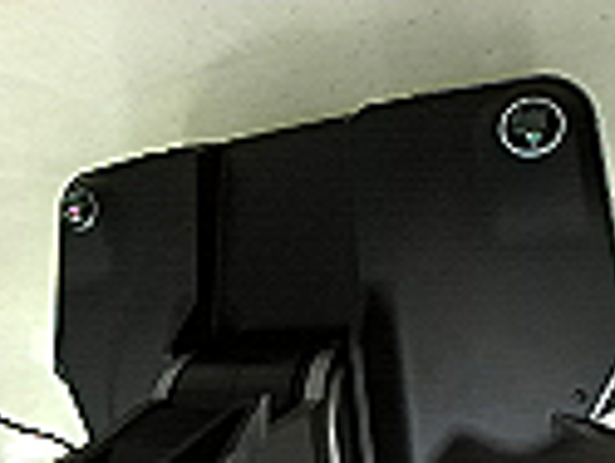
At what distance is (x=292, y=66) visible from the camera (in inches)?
31.46

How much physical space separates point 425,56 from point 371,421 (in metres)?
0.569

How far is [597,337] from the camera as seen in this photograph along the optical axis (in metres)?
0.359

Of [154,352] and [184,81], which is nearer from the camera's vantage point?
[154,352]

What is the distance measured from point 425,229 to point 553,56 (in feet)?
1.401

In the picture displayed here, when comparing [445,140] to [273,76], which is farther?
[273,76]

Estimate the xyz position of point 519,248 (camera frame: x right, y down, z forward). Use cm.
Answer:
(19.0, 1.6, 38.6)

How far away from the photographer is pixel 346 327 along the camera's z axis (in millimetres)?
452

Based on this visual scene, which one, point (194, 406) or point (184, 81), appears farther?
point (184, 81)

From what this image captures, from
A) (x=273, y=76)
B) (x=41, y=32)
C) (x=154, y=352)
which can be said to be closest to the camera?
(x=154, y=352)

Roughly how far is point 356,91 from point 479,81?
7.88 inches

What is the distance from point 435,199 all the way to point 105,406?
452 millimetres

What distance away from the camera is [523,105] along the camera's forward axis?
1.262ft

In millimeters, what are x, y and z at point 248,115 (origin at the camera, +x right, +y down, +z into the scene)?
(-107, -214, 830)

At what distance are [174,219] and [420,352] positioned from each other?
0.319 m

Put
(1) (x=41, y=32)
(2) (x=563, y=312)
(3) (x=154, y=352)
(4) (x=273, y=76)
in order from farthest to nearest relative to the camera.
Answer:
(1) (x=41, y=32), (4) (x=273, y=76), (3) (x=154, y=352), (2) (x=563, y=312)

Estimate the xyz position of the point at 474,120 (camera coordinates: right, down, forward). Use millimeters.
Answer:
(157, -104, 406)

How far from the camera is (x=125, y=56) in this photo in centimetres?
94.0

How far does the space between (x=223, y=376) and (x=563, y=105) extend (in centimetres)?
38.0

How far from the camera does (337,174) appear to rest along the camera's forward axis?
498 mm

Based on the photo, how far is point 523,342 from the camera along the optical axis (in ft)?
1.242

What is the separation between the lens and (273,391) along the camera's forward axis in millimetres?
361

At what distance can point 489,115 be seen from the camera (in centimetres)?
40.1
